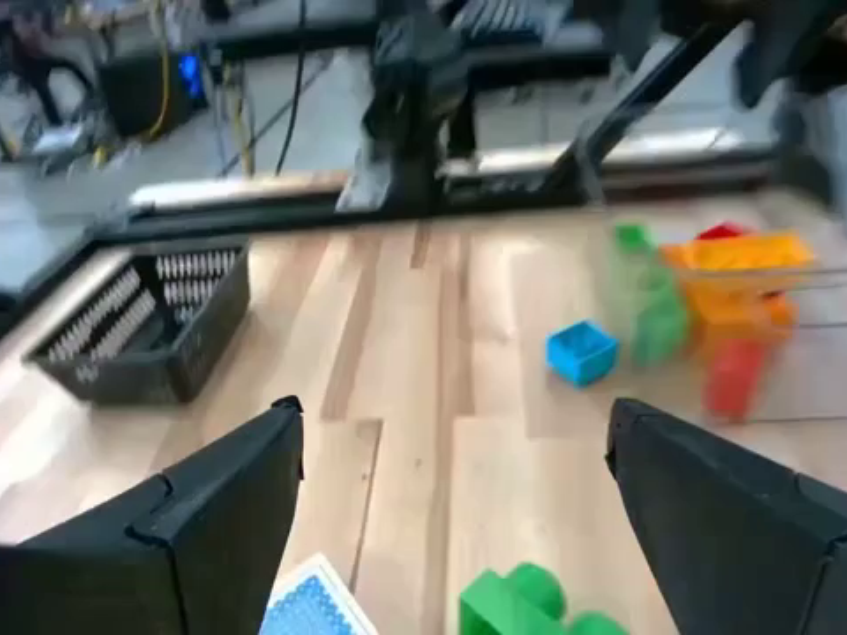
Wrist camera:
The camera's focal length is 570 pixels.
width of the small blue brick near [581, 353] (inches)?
1.8
